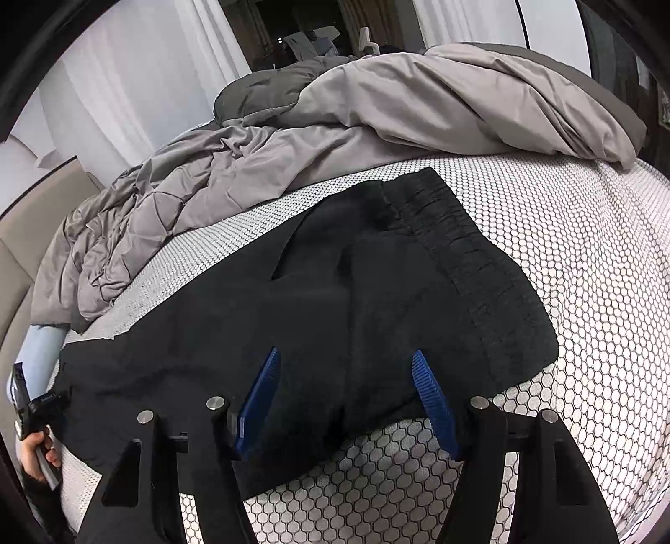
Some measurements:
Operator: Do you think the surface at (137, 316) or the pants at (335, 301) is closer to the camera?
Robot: The pants at (335, 301)
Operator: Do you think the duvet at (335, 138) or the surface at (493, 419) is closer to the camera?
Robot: The surface at (493, 419)
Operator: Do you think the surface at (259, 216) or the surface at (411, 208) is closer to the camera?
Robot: The surface at (411, 208)
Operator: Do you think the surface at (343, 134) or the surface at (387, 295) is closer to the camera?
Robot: The surface at (387, 295)
